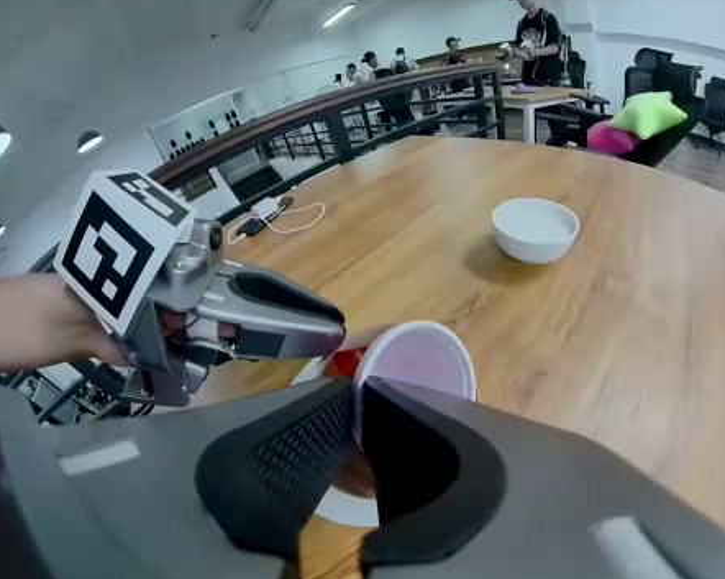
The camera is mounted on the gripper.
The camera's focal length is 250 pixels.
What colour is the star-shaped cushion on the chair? The star-shaped cushion is bright green.
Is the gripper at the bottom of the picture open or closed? The gripper is closed, with its jaws pinched together.
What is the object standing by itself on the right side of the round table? A white bowl
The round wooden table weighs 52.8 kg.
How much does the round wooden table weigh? 52.8 kg
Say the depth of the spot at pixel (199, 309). It's about 5.1 in away.
